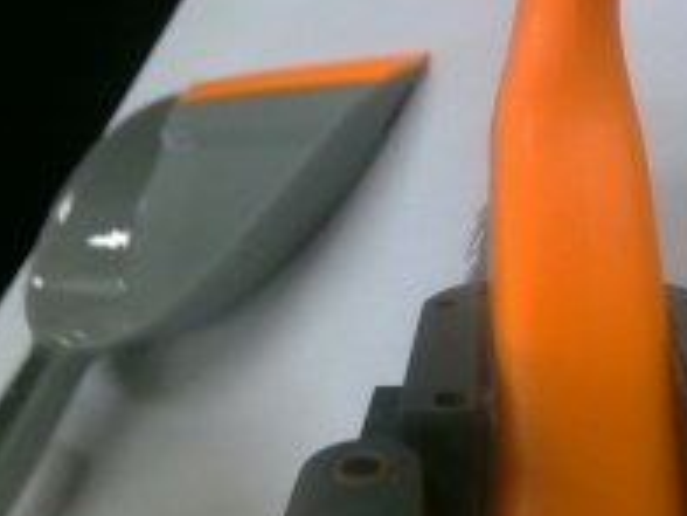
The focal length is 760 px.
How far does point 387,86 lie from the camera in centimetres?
27.5

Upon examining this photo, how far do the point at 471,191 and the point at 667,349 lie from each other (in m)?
0.16

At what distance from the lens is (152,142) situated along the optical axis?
1.350ft

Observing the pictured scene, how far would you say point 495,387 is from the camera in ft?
0.27

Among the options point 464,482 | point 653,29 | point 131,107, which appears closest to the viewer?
point 464,482

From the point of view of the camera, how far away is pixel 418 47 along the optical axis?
0.30m

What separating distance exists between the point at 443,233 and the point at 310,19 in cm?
18.2

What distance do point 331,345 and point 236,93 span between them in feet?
0.56

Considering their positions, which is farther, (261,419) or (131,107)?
(131,107)

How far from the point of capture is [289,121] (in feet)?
1.08

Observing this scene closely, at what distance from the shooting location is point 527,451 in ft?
0.25

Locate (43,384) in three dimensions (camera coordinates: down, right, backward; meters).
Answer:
(0.045, -0.103, -0.290)

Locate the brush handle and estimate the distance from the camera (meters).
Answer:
[573, 317], 0.079 meters

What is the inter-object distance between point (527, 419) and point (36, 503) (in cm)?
30.1

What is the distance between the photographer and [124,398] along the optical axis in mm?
324

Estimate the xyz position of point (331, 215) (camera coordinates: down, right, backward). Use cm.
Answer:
(-1.5, -0.3, -28.3)

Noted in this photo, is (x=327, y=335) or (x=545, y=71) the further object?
(x=327, y=335)

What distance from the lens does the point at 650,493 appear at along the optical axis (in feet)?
0.24
